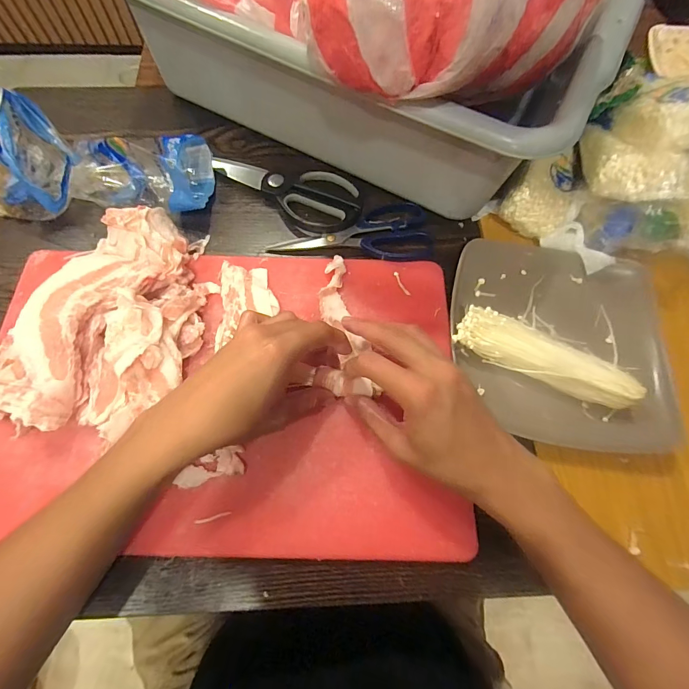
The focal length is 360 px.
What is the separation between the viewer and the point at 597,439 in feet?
1.166

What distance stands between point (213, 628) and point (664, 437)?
0.514m

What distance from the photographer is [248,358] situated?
247 mm

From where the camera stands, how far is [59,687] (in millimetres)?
821

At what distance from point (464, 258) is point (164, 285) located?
0.989ft

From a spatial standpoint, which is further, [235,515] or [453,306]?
[453,306]

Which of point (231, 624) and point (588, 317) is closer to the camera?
point (588, 317)

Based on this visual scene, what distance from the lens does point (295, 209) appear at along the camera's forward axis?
402mm

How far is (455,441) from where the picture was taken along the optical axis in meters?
0.256

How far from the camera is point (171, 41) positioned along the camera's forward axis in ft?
1.148

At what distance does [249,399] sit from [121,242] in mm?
217

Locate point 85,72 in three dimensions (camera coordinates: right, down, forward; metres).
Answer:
(-0.755, -0.791, 0.949)

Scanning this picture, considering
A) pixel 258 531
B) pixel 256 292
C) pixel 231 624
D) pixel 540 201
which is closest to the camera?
pixel 258 531

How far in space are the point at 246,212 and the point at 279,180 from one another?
5.5 centimetres

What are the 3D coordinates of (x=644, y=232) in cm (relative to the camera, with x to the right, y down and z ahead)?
(29.2, -11.2, 37.3)

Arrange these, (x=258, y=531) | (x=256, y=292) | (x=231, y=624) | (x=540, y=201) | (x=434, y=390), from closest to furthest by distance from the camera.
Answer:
1. (x=434, y=390)
2. (x=258, y=531)
3. (x=256, y=292)
4. (x=540, y=201)
5. (x=231, y=624)

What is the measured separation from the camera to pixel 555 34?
0.272 metres

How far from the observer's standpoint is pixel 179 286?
33.7cm

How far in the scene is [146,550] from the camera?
275mm

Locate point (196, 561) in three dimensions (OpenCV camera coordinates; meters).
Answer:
(-0.119, 0.171, 0.289)

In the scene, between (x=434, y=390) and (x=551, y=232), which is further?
(x=551, y=232)

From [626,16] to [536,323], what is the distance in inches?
11.20

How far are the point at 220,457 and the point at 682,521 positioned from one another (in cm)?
39.6
